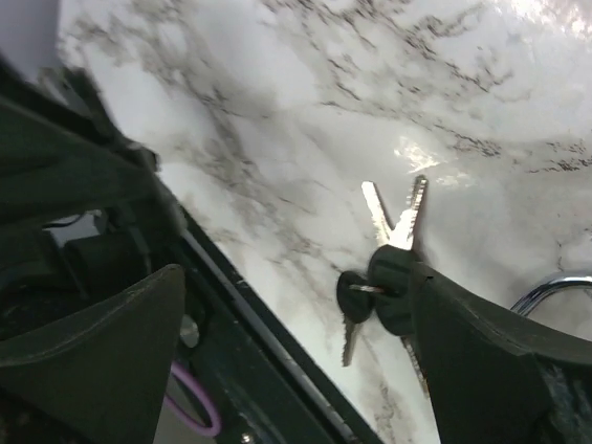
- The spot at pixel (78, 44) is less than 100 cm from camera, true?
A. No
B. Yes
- B
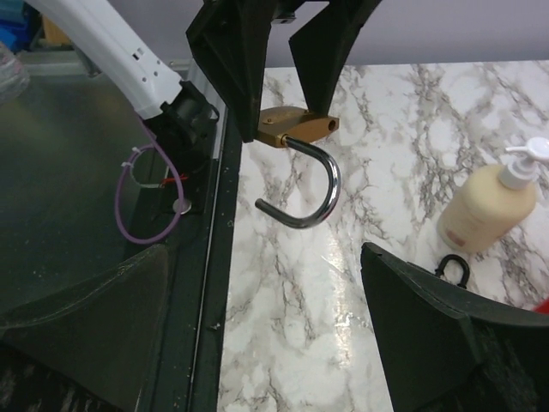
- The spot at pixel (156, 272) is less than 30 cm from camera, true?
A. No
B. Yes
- B
